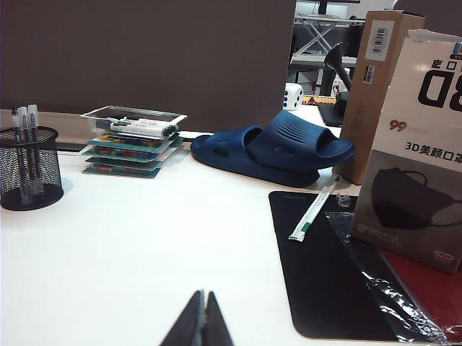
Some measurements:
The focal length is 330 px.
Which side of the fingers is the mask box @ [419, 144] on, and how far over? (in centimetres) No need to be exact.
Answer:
The TCP must translate sideways to align with the mask box @ [419, 144], by 20 centimetres right.
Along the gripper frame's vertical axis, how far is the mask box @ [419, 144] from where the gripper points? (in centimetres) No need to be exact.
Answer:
The up/down move of the end effector in its own frame that lines it up with the mask box @ [419, 144] is 8 centimetres down.
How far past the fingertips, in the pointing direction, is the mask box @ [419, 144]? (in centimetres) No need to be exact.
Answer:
The gripper's remaining advance to be level with the mask box @ [419, 144] is 26 centimetres.
